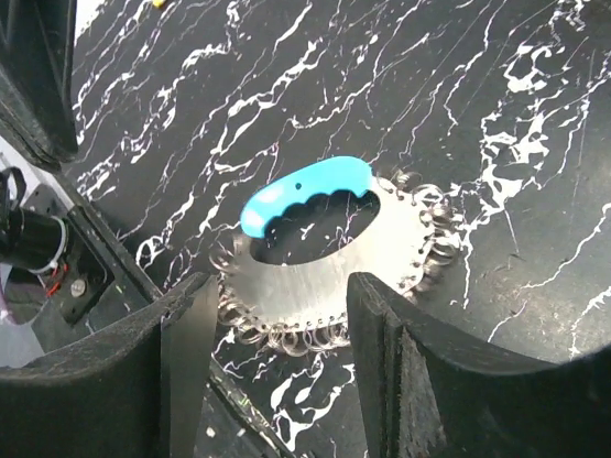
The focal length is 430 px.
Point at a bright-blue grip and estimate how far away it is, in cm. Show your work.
Location: (342, 173)
Opposite edges: (241, 219), (369, 167)
Size in pixels = √((369 − 241)² + (219 − 167)²) = 138 px
Real size ≈ 11.2 cm
Depth = focal length × real size / size in pixels = 430 × 11.2 / 138 = 34.9 cm
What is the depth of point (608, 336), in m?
0.249
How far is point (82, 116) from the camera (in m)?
0.555
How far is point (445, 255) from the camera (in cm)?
30.4
